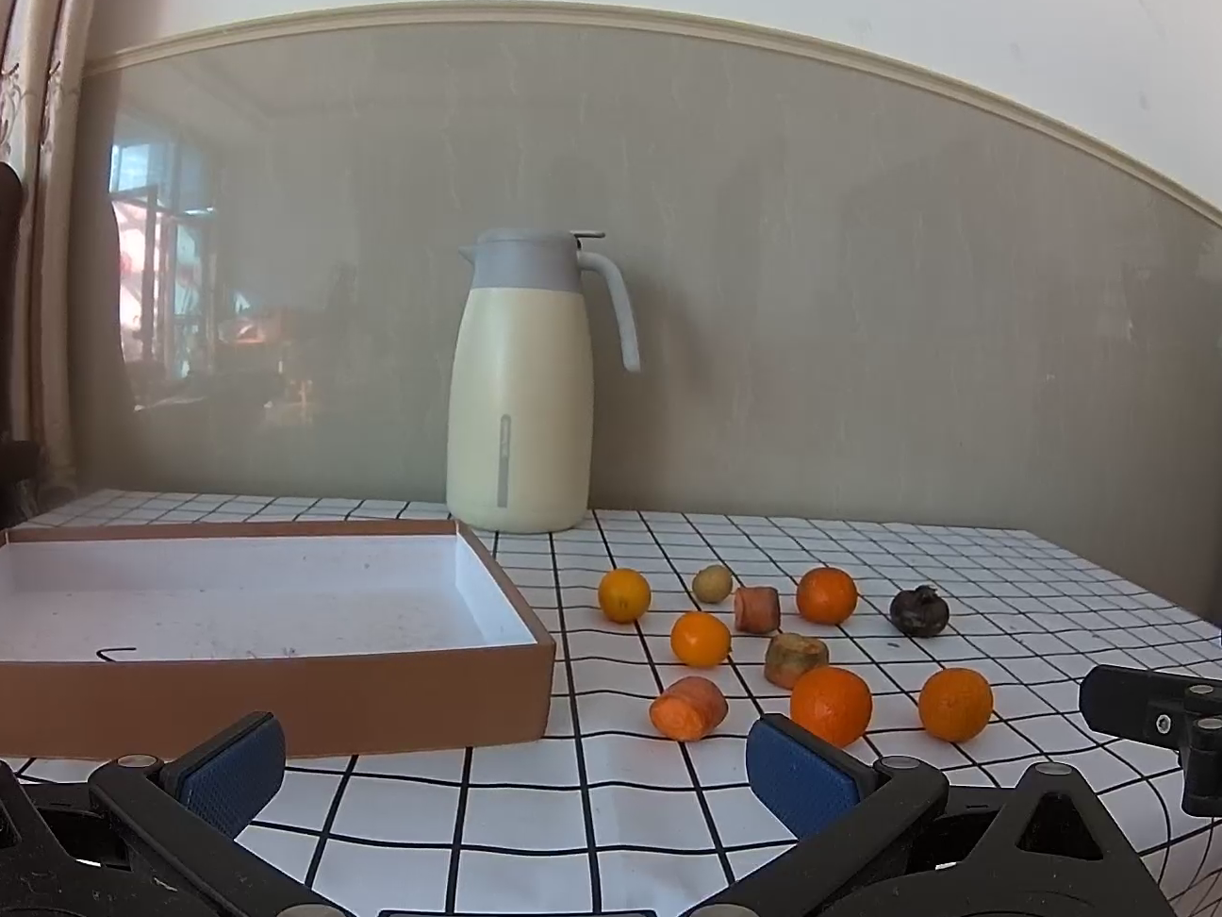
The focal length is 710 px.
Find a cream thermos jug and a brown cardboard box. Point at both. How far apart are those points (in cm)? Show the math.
Cream thermos jug: pixel (520, 380), depth ≈ 59.9 cm
Brown cardboard box: pixel (102, 644), depth ≈ 35.7 cm
Offset in the image plane ≈ 31.6 cm
Depth offset = 59.9 − 35.7 = 24.2 cm
Total distance = √(offset in the image plane² + depth offset²) = √(31.6² + 24.2²) = 39.8 cm
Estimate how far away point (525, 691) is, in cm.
29.8
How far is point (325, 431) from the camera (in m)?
0.759
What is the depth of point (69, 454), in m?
0.741
